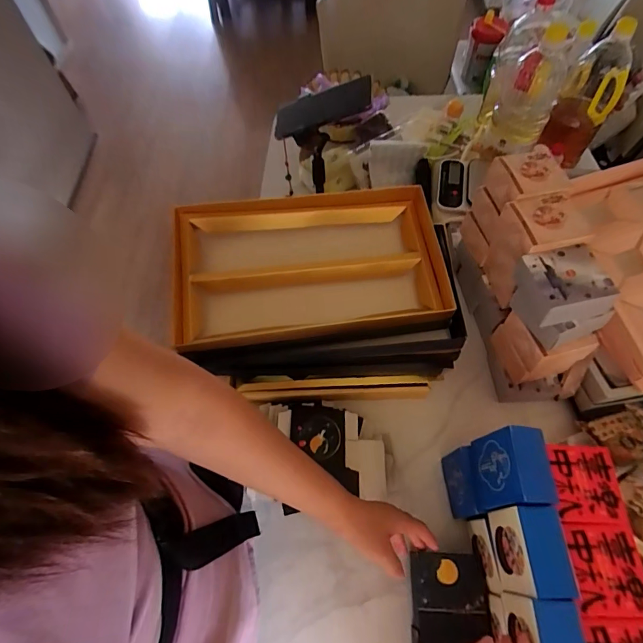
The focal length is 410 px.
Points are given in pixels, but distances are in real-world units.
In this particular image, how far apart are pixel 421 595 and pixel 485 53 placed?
150.9cm

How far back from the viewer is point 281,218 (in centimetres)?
64.1

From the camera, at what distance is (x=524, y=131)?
2.574 feet

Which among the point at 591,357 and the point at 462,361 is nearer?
the point at 591,357

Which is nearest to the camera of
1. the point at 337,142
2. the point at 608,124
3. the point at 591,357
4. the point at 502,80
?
the point at 591,357

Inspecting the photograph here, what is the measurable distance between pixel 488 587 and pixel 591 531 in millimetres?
151

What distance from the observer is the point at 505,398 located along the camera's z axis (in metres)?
0.656

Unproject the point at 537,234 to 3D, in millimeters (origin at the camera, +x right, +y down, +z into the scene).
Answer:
(280, -112, 530)

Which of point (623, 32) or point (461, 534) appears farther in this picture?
point (623, 32)

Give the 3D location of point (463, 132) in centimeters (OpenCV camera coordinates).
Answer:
(30.7, -40.8, 88.2)

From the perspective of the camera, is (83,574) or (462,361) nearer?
(83,574)

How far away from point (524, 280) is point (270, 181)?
2.437 ft

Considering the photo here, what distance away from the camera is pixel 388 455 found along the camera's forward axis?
2.066 ft

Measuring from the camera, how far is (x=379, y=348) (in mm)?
580

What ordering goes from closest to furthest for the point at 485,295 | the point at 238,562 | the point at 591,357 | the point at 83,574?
the point at 83,574 → the point at 238,562 → the point at 591,357 → the point at 485,295

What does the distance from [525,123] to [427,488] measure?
2.243ft

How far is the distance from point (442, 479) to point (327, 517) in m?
0.258

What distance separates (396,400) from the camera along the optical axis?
27.44 inches

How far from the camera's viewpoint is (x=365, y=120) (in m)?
0.907

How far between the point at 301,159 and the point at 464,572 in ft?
2.655

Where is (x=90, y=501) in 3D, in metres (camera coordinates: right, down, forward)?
(-0.128, 0.100, 0.227)

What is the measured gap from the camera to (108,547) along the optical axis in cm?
25.3

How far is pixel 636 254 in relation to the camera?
2.060 ft
